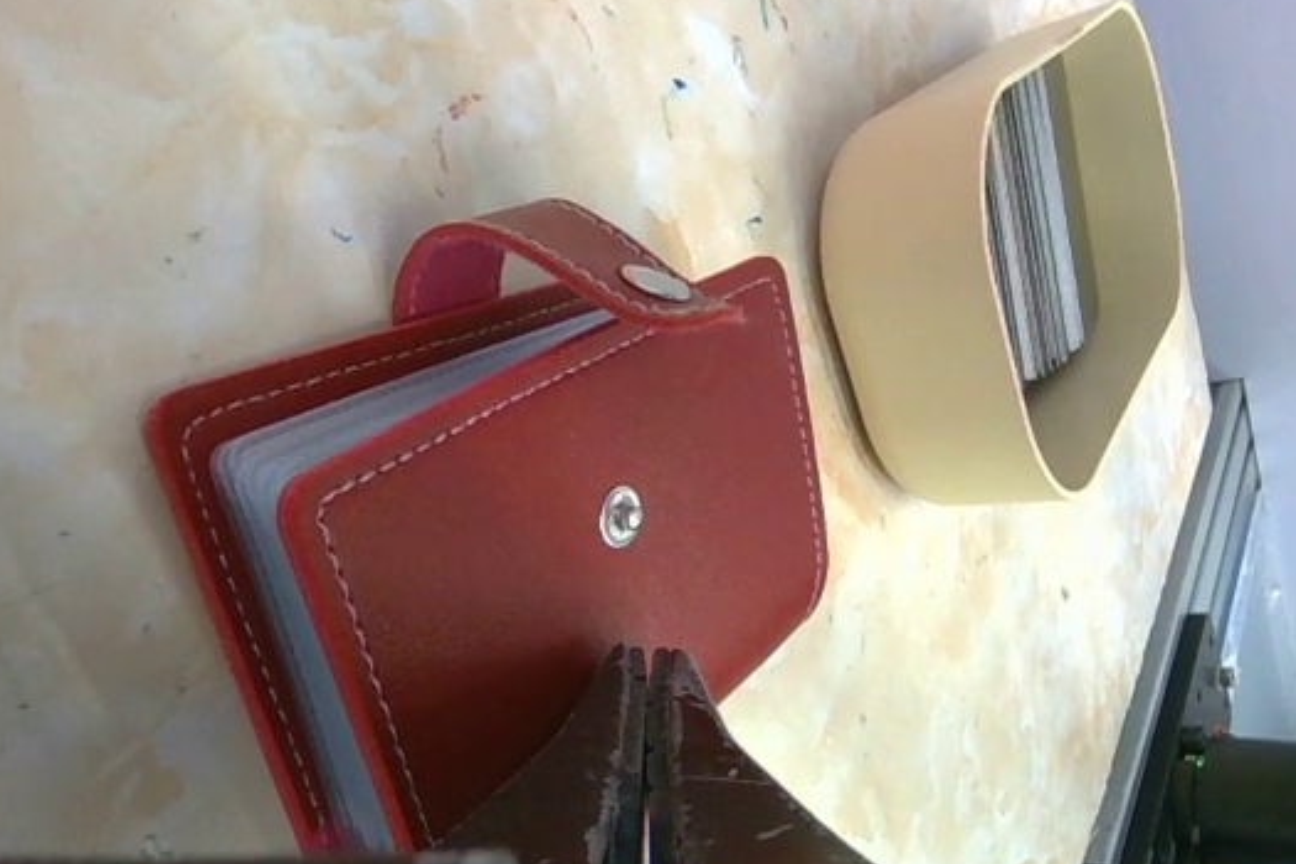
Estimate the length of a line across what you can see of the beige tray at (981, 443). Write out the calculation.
True size ≈ 10.6 cm
Edges: (969, 62), (1048, 496)
Size in pixels = √((1048 − 969)² + (496 − 62)²) = 441 px
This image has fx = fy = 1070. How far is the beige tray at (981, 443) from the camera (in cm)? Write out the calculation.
Depth = focal length × true size / size in pixels = 1070 × 10.6 / 441 = 25.7 cm
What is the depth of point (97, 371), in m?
0.122
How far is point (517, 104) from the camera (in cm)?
17.7
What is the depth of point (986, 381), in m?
0.232
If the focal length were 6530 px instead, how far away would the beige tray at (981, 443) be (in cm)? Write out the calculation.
Depth = focal length × true size / size in pixels = 6530 × 10.6 / 441 = 157.0 cm
